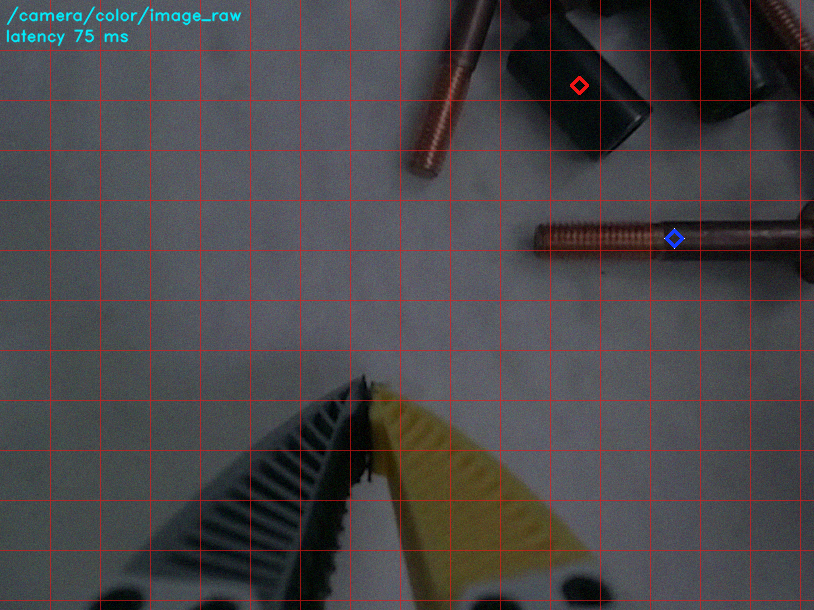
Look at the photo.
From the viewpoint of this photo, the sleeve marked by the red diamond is 13 cm away.
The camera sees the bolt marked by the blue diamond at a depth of 13 cm.
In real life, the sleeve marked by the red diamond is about 3 cm long.
